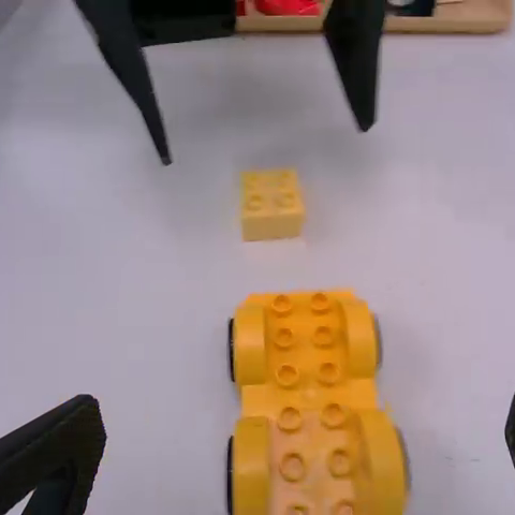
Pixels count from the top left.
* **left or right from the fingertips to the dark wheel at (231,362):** left
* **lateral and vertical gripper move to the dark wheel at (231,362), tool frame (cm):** left: 3.0; down: 4.0
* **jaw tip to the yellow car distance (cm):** 5.9
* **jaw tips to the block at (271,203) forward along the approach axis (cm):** 14.3
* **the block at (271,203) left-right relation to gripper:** left
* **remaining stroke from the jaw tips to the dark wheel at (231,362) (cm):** 6.8
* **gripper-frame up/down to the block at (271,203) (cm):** up: 0.4
